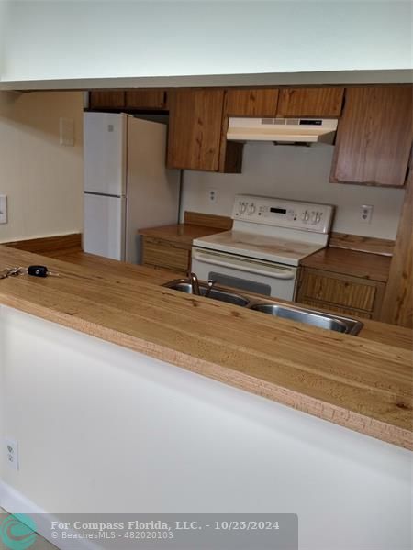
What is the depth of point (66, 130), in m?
1.86
